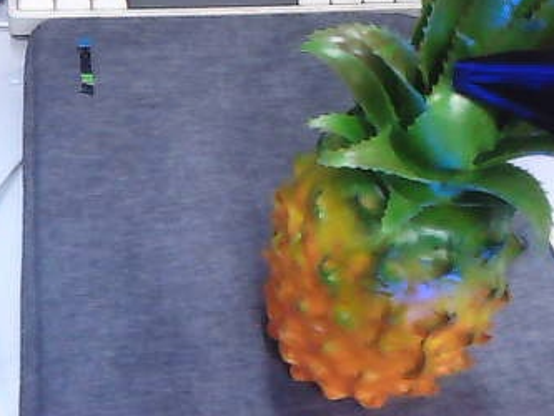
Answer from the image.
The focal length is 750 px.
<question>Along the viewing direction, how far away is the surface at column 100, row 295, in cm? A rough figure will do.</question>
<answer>35 cm</answer>
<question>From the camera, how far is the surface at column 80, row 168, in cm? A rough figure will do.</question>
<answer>40 cm</answer>
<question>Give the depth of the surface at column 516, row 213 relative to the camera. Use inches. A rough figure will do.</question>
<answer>11 in</answer>
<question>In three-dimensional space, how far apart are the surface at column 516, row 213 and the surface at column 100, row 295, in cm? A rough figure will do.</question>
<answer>19 cm</answer>
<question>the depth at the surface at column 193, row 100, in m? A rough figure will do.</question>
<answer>0.44 m</answer>
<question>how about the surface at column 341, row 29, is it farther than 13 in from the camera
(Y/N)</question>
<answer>N</answer>
